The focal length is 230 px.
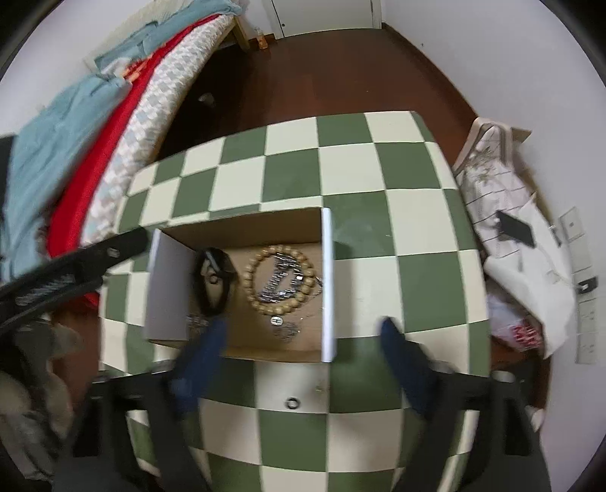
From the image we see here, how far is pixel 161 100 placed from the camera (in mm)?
506

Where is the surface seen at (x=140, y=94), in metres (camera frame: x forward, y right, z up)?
(0.488, -0.534, 0.542)

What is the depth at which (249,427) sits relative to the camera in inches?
8.10

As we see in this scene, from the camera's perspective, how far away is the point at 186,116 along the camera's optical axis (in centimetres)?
114.8

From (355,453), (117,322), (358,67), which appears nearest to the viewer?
(355,453)

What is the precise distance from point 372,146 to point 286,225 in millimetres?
173

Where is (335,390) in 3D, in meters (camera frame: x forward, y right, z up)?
(0.205, 0.034, -0.132)

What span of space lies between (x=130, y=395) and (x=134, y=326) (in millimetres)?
288

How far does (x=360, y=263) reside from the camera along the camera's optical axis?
0.780 feet

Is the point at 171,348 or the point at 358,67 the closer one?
the point at 171,348

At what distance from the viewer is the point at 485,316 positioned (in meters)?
0.19

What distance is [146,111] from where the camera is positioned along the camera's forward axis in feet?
1.56

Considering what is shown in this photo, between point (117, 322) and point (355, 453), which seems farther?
point (117, 322)

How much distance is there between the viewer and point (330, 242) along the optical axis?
0.18 metres

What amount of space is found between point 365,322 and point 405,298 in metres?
0.05

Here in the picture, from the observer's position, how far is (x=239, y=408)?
0.705 feet

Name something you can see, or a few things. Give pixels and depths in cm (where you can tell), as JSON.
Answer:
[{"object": "white bag", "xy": [492, 181], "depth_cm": 46.2}, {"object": "silver link bracelet", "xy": [282, 282]}, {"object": "black phone", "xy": [515, 229]}]

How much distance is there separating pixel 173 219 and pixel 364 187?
271mm
